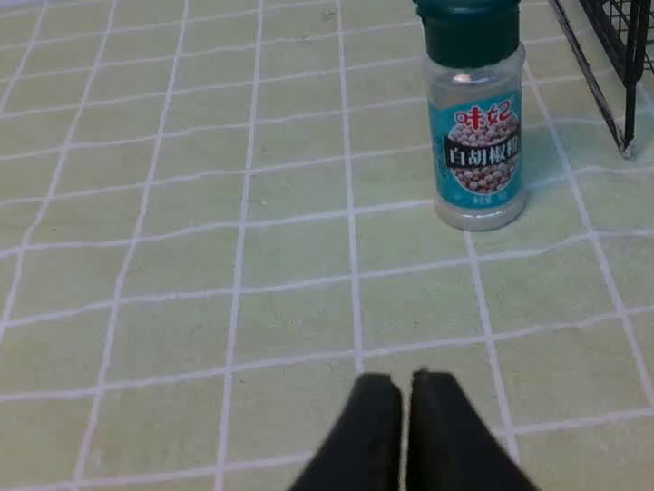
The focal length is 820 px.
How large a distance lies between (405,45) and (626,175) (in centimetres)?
16.0

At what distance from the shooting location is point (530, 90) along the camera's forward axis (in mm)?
401

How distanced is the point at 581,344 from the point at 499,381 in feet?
0.11

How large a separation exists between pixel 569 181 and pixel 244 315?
0.488 feet

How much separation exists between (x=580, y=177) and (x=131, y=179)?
21.0 centimetres

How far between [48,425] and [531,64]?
11.12 inches

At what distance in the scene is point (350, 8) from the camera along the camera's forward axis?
49.1 cm

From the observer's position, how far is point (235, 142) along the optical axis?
41.0 cm

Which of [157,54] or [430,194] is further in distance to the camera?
[157,54]

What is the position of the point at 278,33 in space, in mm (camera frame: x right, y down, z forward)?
(-28, -125, 484)

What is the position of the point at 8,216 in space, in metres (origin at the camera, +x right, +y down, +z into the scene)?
(-0.148, -0.014, 0.395)

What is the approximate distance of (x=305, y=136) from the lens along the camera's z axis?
1.329 feet

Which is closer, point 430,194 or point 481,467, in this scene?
point 481,467

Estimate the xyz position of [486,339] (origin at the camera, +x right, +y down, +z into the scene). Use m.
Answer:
(0.058, 0.034, 0.295)

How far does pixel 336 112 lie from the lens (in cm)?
41.6

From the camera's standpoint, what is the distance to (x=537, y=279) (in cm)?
31.1

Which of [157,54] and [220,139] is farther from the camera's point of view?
[157,54]

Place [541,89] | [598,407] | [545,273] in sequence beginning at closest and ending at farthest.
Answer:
[598,407] < [545,273] < [541,89]

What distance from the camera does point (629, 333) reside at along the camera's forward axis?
0.28m

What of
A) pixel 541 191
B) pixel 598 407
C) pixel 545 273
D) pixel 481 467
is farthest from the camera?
pixel 541 191

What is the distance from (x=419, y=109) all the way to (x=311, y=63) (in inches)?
3.15

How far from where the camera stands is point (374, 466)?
0.290ft

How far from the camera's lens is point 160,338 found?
322 millimetres
